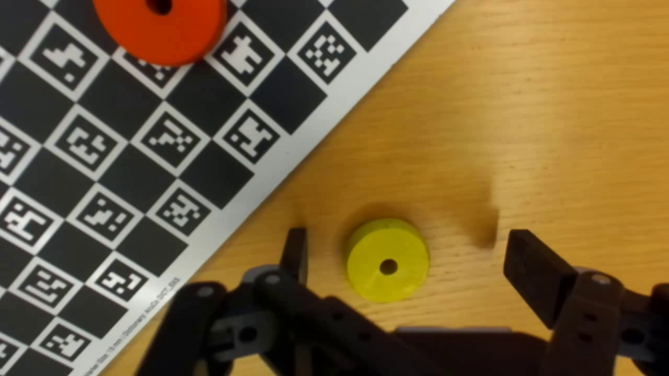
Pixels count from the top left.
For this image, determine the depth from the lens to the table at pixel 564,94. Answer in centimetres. 15.1 centimetres
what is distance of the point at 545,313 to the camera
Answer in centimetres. 13.2 centimetres
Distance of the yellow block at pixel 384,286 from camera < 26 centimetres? Yes
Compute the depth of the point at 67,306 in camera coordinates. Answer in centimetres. 15.5 centimetres
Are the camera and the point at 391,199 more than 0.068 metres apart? Yes
